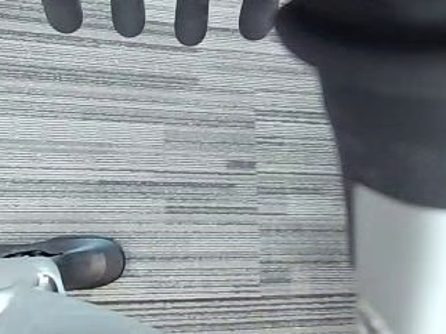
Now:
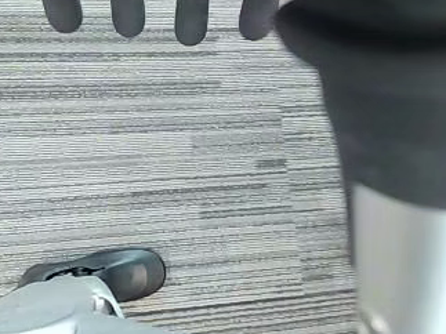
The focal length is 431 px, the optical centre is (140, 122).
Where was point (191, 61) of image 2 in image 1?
[171, 55]
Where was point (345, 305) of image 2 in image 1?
[300, 310]
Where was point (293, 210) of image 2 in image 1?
[258, 212]
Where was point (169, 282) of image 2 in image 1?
[127, 273]
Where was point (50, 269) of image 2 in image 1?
[7, 250]
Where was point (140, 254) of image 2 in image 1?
[101, 243]
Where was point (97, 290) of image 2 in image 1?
[43, 268]
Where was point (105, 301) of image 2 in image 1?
[50, 279]
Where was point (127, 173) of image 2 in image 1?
[96, 160]
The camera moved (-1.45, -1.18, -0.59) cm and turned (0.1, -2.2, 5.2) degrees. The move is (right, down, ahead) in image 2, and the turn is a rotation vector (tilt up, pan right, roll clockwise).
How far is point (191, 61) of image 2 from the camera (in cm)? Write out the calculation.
Same point in image 1: (171, 55)
Lens distortion: small
Corrected for the turn = (171, 55) rotated by (-0.1, 2.2, -5.2) degrees = (181, 52)
Shift in x = 181 − 191 = -10 px
Pixels from centre = 181 − 140 = 41 px
Depth = (focal length × move right − pixels from centre × move ahead) / shift = (431 × (-1.45) − 41 × (-0.59)) / (-10) = (-624.95 − (-24.19)) / (-10) = -600.76 / (-10) = 60.1 cm
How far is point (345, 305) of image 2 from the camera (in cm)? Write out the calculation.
Same point in image 1: (300, 310)
Lens distortion: small
Corrected for the turn = (300, 310) rotated by (-0.1, 2.2, -5.2) degrees = (336, 298)
Shift in x = 336 − 345 = -9 px, too small to triangulate
Depth by eye ≈ 56.6 cm
